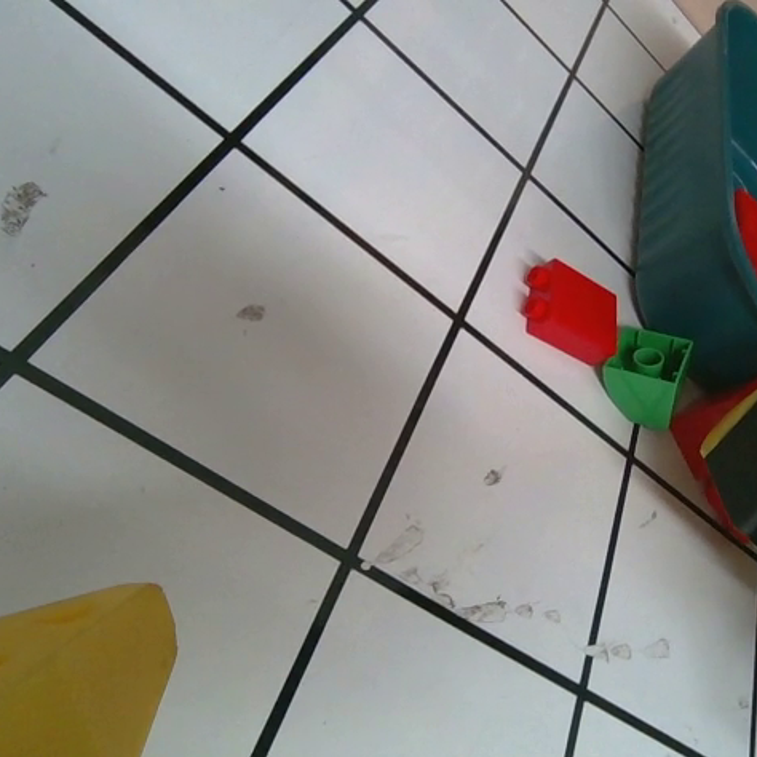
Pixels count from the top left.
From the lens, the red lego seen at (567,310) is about 26.1 centimetres away.
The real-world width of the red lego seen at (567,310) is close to 4.3 centimetres.
